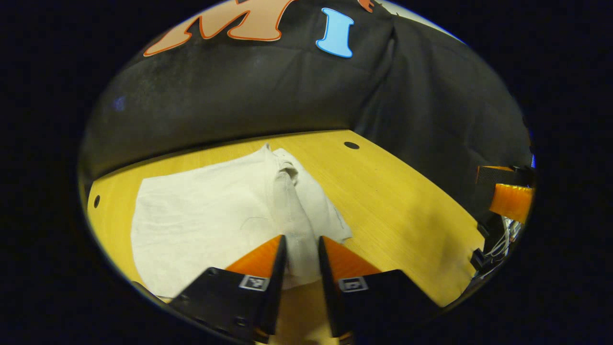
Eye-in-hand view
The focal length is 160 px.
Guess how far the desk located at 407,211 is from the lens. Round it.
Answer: 26 centimetres
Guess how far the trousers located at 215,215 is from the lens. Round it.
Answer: 17 centimetres
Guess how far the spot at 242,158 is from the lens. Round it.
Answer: 27 centimetres
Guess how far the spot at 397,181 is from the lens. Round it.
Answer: 33 centimetres
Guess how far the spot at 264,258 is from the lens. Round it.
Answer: 10 centimetres
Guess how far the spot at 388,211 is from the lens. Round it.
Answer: 25 centimetres
